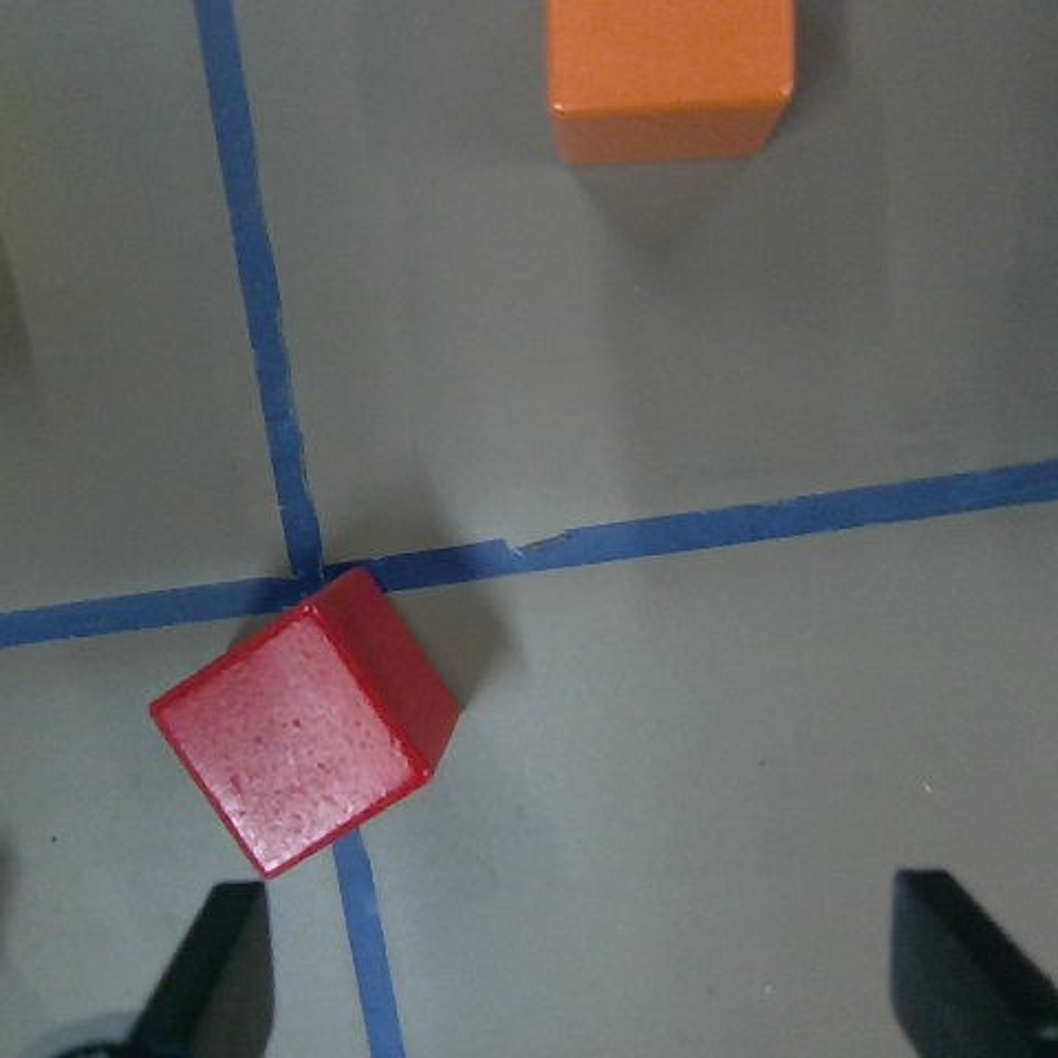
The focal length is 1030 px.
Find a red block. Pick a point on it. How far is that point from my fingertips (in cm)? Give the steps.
Where the fingertips would meet: at (573, 898), depth: about 16.0 cm
Red block: at (325, 717), depth: about 23.1 cm
Ahead = object depth - fingertip depth = 23.1 - 16.0 = 7.1 cm
Right of the fingertips: about -5.1 cm
Down from the fingertips: about -1.5 cm
Straight-line distance = sqrt(ahead^2 + right^2 + down^2) = sqrt(7.1^2 + (-5.1)^2 + (-1.5)^2) = 8.9 cm
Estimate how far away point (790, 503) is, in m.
0.261
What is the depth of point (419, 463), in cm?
27.0
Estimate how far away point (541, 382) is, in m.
0.264
